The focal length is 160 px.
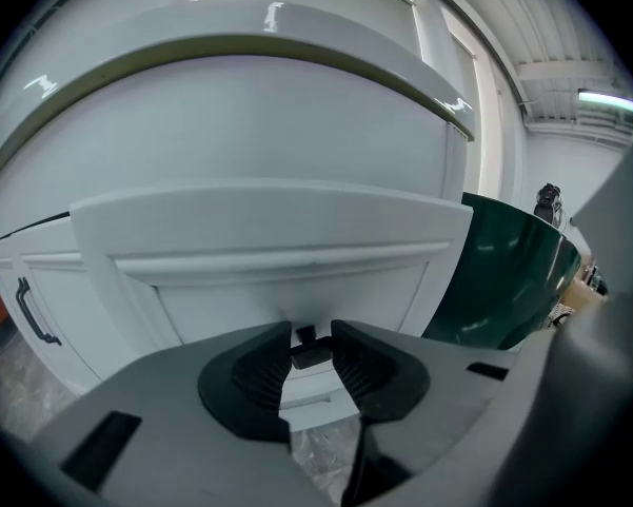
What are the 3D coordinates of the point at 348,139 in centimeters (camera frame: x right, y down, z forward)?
(2.3, -8.0, 9.6)

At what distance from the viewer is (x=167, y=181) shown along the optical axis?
6.9 cm

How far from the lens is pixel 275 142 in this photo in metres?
0.084

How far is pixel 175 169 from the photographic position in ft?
0.227

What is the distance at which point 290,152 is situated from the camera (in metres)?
0.089

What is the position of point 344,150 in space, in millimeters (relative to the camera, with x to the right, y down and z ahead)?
(20, -72, 98)

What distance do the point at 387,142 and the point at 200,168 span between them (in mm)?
135

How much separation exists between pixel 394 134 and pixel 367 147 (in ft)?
0.103

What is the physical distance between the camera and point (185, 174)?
0.240 ft

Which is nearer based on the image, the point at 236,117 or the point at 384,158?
the point at 236,117

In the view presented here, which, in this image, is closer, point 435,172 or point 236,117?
point 236,117

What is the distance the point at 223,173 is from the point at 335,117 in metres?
0.083

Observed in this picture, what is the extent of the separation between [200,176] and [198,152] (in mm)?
15

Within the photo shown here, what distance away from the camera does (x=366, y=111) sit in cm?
9.0

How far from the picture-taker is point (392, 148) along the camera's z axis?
0.107 m

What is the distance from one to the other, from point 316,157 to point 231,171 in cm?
5.5

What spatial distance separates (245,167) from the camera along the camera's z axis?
0.276 feet

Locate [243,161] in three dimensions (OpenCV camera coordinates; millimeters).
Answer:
(-44, -56, 83)

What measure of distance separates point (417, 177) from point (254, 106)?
0.472 ft

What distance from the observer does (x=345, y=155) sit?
100 millimetres
